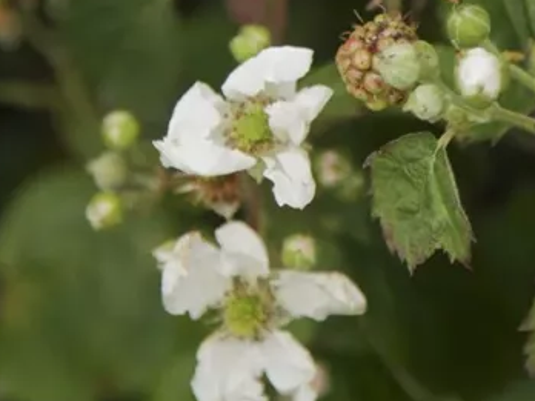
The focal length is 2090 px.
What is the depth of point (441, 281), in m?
0.42
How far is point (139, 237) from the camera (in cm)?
45.9
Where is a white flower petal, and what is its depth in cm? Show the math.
Location: (317, 294)
Edge pixels: (274, 289), (365, 301)
Apparent size = √((365 − 274)² + (301 − 289)²) = 92 px
True size ≈ 1.5 cm
Distance = focal length × true size ÷ apparent size = 2090 × 1.5 ÷ 92 = 34.1 cm
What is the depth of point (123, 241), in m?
0.47
